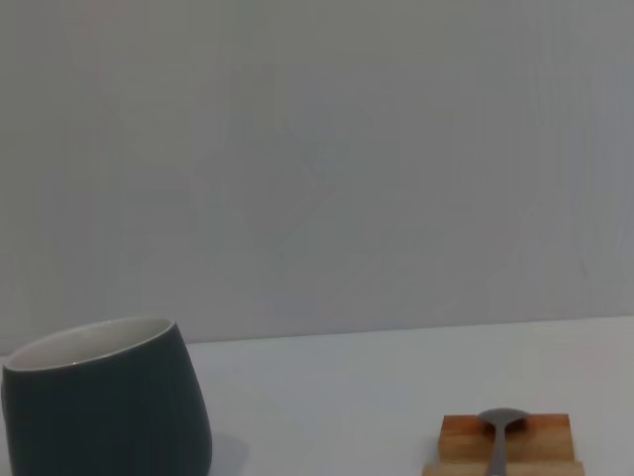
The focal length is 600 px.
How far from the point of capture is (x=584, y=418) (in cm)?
34.8

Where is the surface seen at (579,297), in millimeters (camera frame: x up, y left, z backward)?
(-49, -214, -506)

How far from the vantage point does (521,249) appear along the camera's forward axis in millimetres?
505

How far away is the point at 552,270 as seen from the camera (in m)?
0.505

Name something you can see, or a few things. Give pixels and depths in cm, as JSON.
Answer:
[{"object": "cup", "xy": [104, 402], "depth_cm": 26.9}, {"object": "spoon bowl", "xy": [503, 420], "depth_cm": 30.8}]

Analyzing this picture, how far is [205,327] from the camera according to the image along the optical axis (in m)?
0.572

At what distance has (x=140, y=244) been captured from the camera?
565mm

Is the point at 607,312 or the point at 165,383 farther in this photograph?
the point at 607,312

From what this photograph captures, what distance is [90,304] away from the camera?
1.963ft

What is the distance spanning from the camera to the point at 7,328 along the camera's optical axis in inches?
24.85

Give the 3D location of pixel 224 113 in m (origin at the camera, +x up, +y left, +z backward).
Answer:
(0.108, 0.085, -0.514)

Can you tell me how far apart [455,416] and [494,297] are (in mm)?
213

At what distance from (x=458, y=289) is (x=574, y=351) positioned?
0.109 m

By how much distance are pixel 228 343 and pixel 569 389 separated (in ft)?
0.987

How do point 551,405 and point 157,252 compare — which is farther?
point 157,252

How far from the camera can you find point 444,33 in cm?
47.1

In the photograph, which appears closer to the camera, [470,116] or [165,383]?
[165,383]

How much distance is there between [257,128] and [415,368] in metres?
0.237
